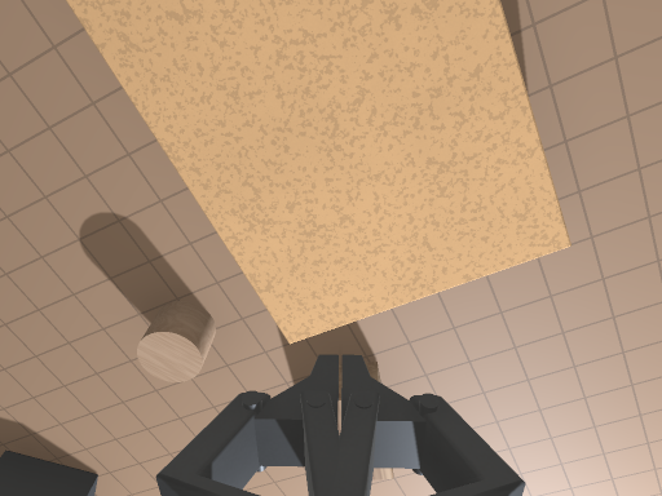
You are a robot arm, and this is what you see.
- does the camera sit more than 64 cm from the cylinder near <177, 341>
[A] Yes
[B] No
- B
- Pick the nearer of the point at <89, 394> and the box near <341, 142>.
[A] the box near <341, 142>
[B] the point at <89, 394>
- A
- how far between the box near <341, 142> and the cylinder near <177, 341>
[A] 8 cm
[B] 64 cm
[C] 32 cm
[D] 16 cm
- D
